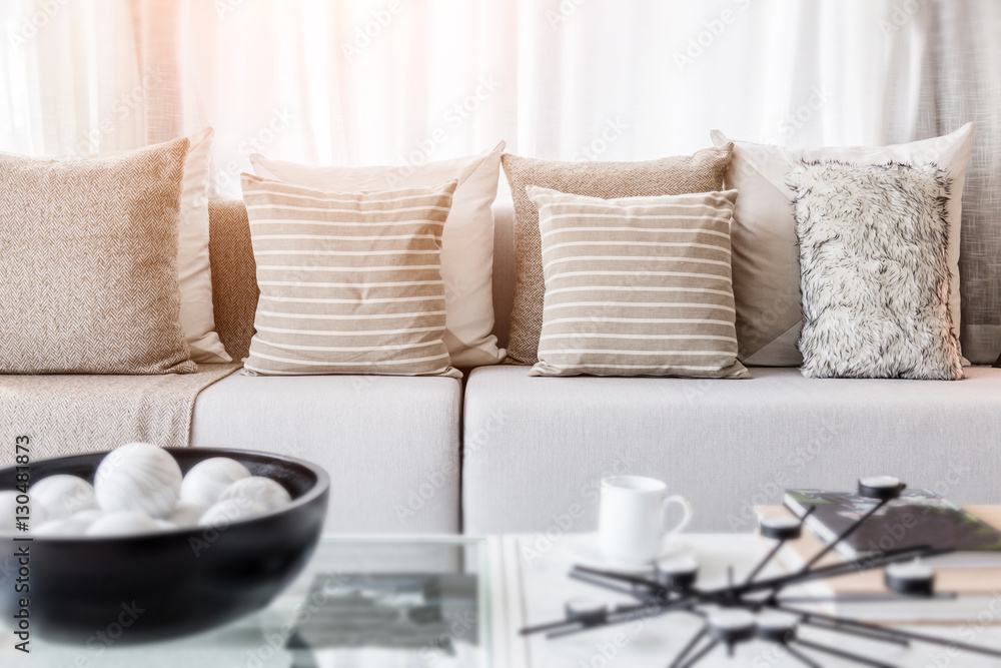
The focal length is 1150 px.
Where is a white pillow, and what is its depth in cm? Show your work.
Position in the image: (778, 233)
Edge pixels: (734, 289), (972, 123)
Span in pixels = √((972 − 734)² + (289 − 123)²) = 290 px
Physical span ≈ 62.5 cm
Depth = focal length × physical span / span in pixels = 1150 × 62.5 / 290 = 247.8 cm
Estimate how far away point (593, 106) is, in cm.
285.6
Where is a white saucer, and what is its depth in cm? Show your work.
Position in the image: (598, 560)
Edge pixels: (567, 552), (692, 554)
Span in pixels = √((692 − 567)² + (554 − 552)²) = 125 px
Physical span ≈ 15.7 cm
Depth = focal length × physical span / span in pixels = 1150 × 15.7 / 125 = 144.4 cm
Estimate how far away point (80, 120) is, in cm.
277.9
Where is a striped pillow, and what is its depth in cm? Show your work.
Position in the image: (636, 286)
Edge pixels: (544, 256), (734, 316)
Span in pixels = √((734 − 544)² + (316 − 256)²) = 199 px
Physical span ≈ 39.2 cm
Depth = focal length × physical span / span in pixels = 1150 × 39.2 / 199 = 226.5 cm
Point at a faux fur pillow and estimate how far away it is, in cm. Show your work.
Position in the image: (874, 271)
Edge pixels: (858, 165), (890, 376)
Span in pixels = √((890 − 858)² + (376 − 165)²) = 213 px
Physical span ≈ 42.8 cm
Depth = focal length × physical span / span in pixels = 1150 × 42.8 / 213 = 231.1 cm
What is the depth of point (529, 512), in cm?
198.5
